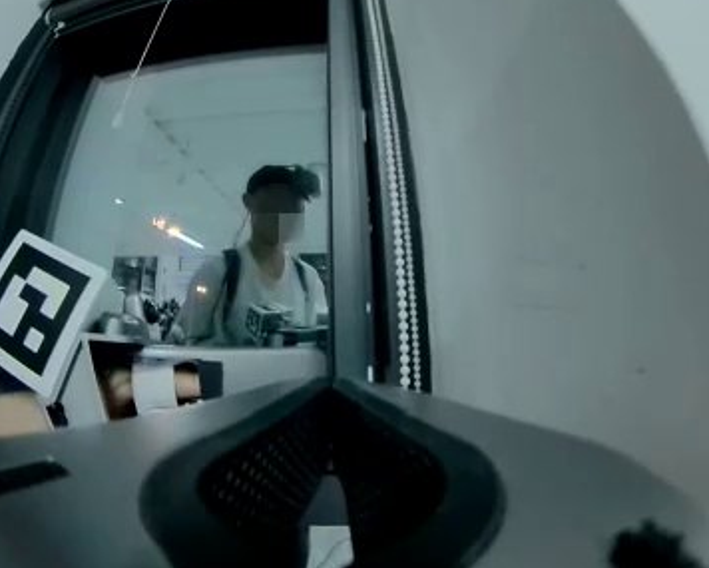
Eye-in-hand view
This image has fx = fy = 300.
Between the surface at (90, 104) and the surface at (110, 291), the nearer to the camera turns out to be the surface at (110, 291).
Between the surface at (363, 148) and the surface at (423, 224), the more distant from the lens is the surface at (363, 148).
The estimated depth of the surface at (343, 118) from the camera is 12.5 inches.
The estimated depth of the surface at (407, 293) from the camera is 10.3 inches.
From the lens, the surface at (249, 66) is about 20.2 inches away.
